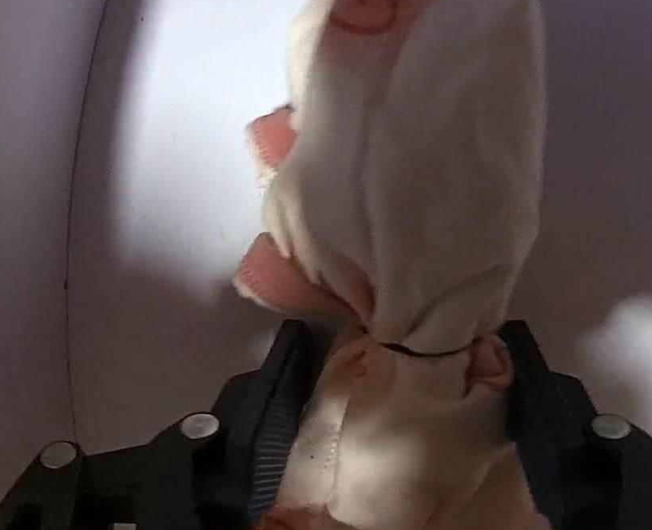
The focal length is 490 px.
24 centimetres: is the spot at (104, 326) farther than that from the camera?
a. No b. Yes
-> a
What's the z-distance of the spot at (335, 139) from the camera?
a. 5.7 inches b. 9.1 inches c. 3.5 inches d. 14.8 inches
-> c
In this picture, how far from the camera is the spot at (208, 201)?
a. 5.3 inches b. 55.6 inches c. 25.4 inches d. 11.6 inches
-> a
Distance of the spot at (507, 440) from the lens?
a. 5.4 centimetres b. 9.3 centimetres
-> b
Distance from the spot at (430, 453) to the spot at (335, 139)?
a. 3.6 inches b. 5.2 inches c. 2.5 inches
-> c
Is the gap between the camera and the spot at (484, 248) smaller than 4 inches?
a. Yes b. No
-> a
